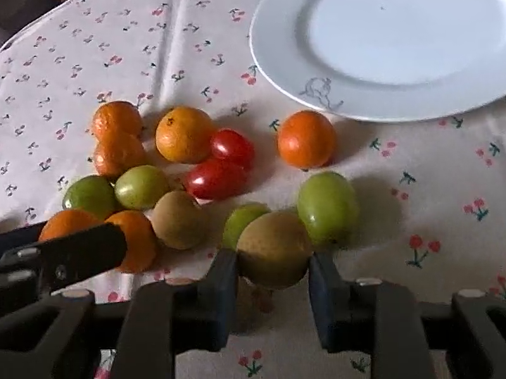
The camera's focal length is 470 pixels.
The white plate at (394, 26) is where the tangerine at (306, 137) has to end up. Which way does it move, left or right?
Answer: right
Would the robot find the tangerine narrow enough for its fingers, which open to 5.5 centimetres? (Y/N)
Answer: Y
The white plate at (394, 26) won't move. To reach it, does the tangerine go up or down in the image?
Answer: up
